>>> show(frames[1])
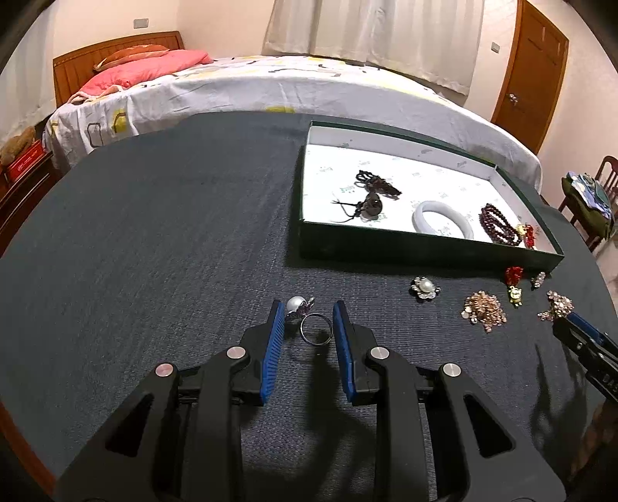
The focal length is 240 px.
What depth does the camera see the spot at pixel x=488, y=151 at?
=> 47.7 centimetres
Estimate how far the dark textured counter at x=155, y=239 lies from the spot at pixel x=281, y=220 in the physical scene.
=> 11.2 centimetres
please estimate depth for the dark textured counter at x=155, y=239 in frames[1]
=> 17.2 centimetres
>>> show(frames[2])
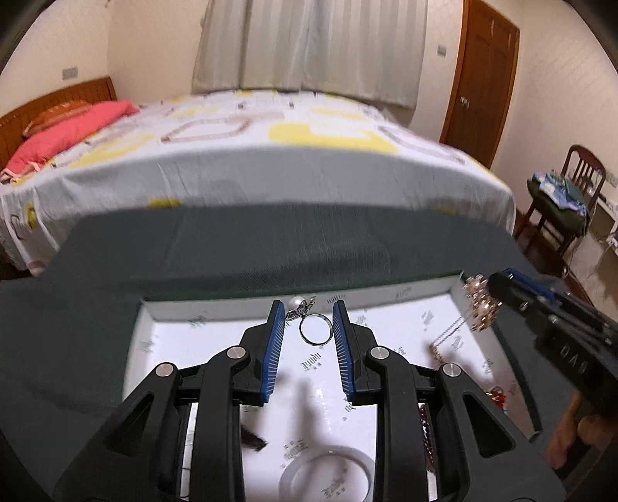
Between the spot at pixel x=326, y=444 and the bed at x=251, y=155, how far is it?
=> 40.2 centimetres
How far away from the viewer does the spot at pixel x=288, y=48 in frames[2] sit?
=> 116.9 centimetres
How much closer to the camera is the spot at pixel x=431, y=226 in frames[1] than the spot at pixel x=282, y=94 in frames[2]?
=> 109.8 centimetres
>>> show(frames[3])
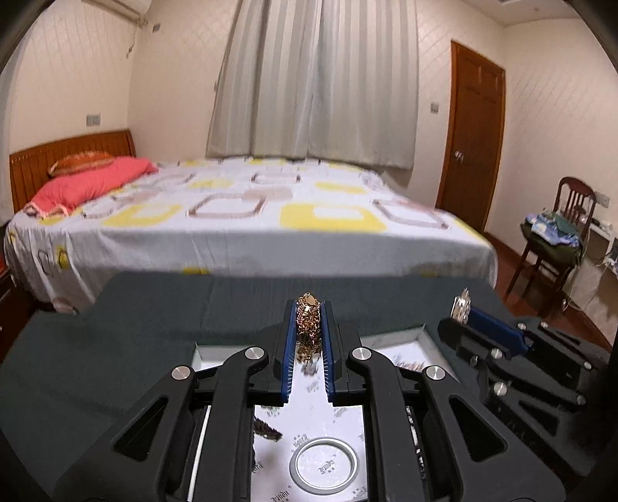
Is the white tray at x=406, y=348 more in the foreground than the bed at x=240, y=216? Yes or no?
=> yes
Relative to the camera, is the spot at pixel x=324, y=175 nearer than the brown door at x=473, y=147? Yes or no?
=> yes
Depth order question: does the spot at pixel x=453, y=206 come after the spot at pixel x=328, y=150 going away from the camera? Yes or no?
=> yes
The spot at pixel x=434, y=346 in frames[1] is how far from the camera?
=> 13.3 centimetres
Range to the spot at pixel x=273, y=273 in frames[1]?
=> 16.3 centimetres
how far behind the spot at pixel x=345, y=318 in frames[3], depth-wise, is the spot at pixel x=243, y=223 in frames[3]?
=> 14.7 centimetres
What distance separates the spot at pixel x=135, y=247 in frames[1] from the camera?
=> 16.4 centimetres
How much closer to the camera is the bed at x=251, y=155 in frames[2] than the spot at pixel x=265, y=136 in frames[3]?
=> 124.9 centimetres
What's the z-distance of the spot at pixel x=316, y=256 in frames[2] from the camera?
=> 30.0 centimetres
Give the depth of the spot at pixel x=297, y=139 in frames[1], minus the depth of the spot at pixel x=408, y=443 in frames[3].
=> 28.1 centimetres
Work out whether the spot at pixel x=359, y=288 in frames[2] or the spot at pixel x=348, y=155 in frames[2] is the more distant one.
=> the spot at pixel x=348, y=155 in frames[2]
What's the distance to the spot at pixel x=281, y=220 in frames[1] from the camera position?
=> 19.9 centimetres
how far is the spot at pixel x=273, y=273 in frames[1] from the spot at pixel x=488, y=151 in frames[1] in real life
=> 67.2 centimetres
